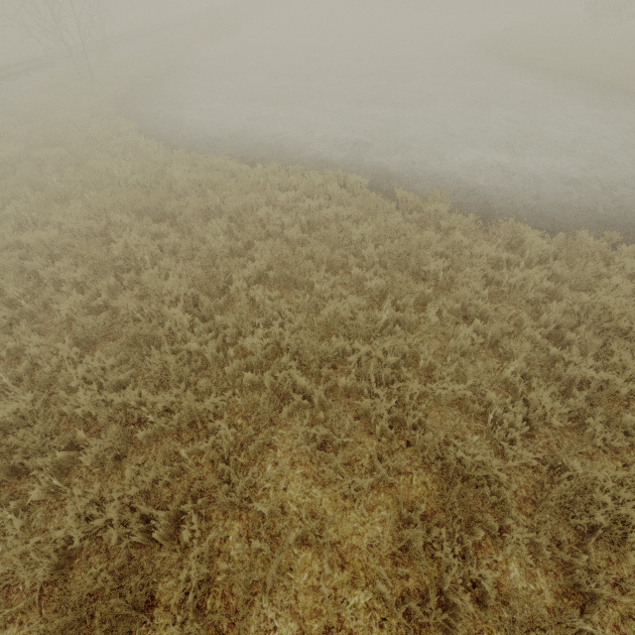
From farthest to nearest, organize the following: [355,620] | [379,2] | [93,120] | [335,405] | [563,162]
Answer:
[379,2] → [93,120] → [563,162] → [335,405] → [355,620]

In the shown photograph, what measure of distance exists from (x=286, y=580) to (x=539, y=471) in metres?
3.04

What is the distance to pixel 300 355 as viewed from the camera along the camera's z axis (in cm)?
457

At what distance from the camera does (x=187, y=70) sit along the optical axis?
19.2 metres

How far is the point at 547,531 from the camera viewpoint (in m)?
3.29

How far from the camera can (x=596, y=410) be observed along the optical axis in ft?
12.3

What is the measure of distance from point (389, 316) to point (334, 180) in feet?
16.5

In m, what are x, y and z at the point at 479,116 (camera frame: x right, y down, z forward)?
(6.57, -8.14, 12.86)

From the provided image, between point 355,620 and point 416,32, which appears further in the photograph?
point 416,32

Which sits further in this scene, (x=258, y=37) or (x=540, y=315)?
(x=258, y=37)

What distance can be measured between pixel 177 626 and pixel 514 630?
2866mm

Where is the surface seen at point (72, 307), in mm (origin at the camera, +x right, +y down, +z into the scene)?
(-3746, -160, 4863)

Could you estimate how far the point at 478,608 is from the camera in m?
2.91

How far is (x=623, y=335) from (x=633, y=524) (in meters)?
3.21

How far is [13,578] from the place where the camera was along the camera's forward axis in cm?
311

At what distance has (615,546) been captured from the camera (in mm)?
3152

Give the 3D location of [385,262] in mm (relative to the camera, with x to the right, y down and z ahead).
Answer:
(1312, -1063, 6129)

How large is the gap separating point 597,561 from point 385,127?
13.2 meters

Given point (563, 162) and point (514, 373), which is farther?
point (563, 162)

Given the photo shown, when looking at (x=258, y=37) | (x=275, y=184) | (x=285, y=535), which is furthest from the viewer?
(x=258, y=37)

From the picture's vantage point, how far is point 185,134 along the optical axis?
11.7 meters

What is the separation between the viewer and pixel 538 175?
909cm

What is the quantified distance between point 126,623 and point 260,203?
6.94 metres
